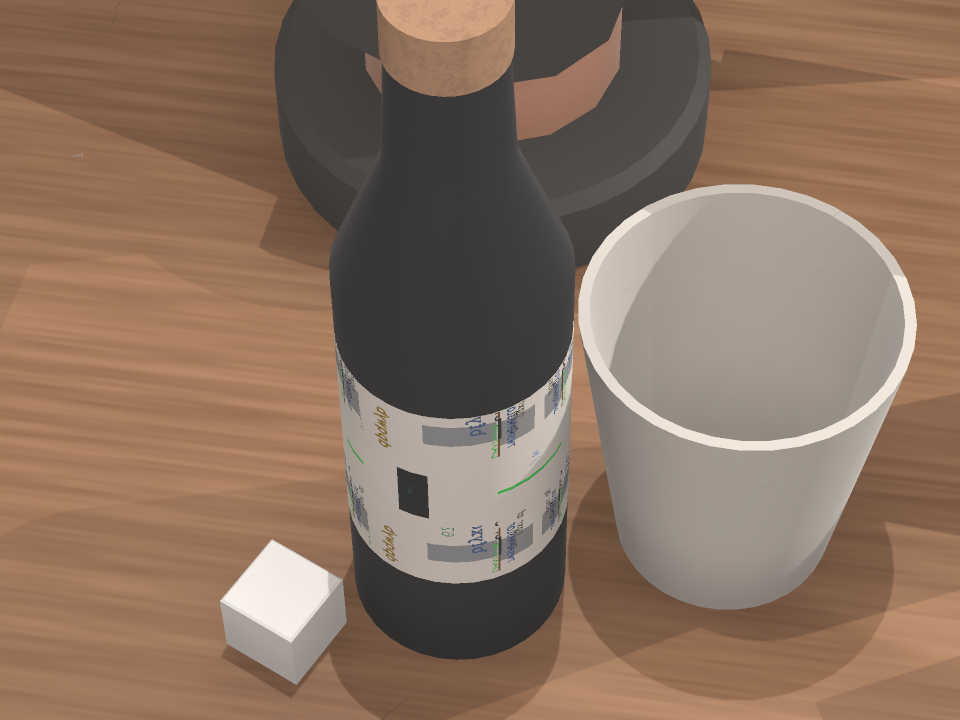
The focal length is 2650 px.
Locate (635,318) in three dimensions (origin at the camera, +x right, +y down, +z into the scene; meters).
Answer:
(0.043, -0.011, 0.727)

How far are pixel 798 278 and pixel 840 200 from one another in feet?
0.379

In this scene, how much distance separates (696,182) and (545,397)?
0.204 metres

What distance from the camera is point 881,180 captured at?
0.840m

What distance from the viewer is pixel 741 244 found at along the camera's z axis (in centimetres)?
72.3

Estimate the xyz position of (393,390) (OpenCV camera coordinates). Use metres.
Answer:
(-0.021, 0.007, 0.641)

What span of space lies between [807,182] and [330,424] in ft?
0.575

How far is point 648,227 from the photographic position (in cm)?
70.8

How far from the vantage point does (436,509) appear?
2.219 feet

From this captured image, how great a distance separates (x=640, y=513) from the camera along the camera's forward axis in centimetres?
71.6

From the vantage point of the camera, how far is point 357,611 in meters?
0.746

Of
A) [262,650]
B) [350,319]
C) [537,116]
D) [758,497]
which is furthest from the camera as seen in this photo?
[537,116]

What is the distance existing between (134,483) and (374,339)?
167 millimetres

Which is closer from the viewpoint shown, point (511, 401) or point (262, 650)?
point (511, 401)

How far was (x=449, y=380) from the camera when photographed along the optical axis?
631mm

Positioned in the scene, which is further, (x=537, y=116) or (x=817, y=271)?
(x=537, y=116)

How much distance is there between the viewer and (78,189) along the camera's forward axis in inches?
33.08
